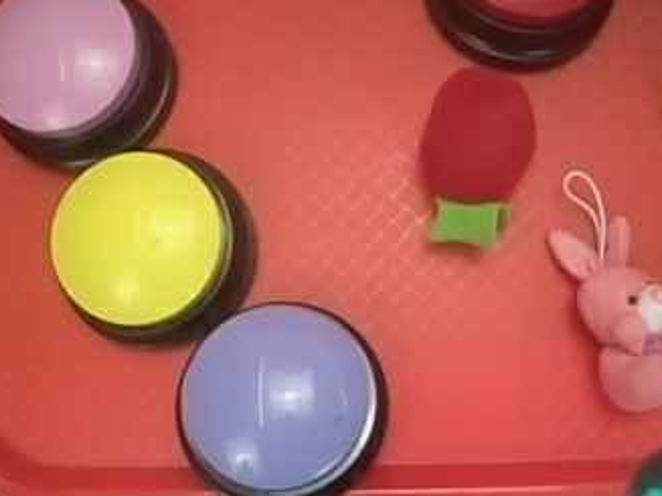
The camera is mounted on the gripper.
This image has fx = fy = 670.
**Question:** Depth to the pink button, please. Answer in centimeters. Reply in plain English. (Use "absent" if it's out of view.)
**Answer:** Estimated at 29.2 centimetres.

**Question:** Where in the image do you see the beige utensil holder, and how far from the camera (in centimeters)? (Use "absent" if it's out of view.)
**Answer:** absent

